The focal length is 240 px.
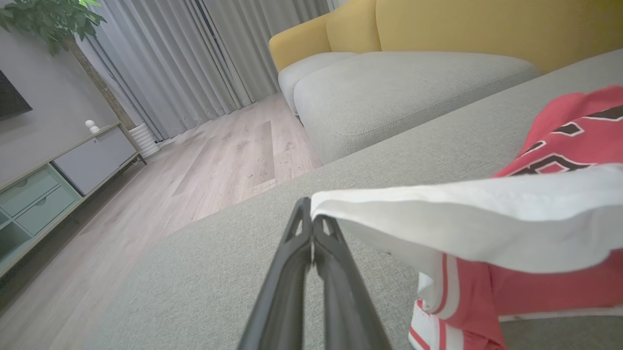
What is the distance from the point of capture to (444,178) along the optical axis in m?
0.253

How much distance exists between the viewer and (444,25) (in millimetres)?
860

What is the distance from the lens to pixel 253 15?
2.952 m

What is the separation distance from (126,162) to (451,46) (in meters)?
2.717

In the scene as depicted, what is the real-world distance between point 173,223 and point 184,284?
1.103m

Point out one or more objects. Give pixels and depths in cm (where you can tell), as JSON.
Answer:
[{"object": "white sleeve", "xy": [462, 229]}, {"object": "sofa cushion", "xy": [194, 282], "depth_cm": 26.9}, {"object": "plant", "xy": [49, 19]}, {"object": "garment", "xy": [560, 292]}, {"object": "low cabinet", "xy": [59, 170], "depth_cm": 157.1}, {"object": "yellow backrest", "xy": [486, 24], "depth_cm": 69.1}]

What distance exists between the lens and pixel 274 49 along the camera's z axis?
2.438 meters

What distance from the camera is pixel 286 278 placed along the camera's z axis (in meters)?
0.066

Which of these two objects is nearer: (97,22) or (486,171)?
(486,171)

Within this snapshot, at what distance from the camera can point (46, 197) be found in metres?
1.438

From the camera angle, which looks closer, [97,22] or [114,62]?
[97,22]

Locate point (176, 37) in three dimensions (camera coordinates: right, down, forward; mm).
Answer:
(-1690, -1861, 2907)

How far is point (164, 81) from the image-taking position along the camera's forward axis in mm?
3127

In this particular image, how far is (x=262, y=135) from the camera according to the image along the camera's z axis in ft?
6.405

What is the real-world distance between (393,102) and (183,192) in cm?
141.5

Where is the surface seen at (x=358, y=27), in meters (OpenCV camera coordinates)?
(0.319, -1.076, 1.590)

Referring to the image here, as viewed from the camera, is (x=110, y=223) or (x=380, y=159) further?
(x=110, y=223)

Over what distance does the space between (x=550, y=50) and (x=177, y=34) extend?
3.617 m
